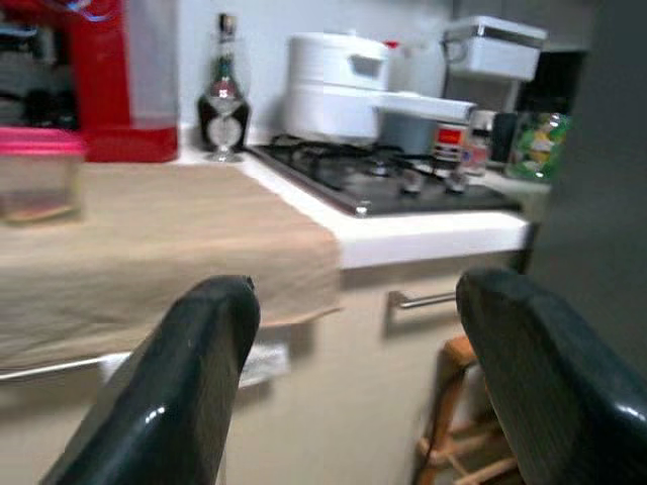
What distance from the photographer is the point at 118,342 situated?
320mm

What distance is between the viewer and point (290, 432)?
0.500m

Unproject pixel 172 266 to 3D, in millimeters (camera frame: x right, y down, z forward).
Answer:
(-125, 17, 324)

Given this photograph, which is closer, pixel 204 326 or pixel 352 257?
pixel 204 326

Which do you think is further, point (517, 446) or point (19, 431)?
point (19, 431)

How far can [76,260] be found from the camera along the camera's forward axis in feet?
0.995

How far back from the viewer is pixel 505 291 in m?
0.083

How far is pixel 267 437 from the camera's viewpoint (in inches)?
19.00

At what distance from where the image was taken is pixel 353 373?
505 mm

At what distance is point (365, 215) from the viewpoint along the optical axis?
0.476m

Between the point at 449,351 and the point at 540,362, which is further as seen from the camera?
the point at 449,351

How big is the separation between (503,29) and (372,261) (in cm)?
82.0

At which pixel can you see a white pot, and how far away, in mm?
(329, 96), 710 mm

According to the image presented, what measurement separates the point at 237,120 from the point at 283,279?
18.89 inches

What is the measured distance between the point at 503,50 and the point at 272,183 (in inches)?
28.45

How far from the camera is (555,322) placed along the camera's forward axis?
0.068 metres

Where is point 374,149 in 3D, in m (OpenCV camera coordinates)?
(0.088, -0.189, 0.809)

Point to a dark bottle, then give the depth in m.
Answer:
(207, 113), 0.743 m

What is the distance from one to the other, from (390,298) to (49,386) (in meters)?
0.334
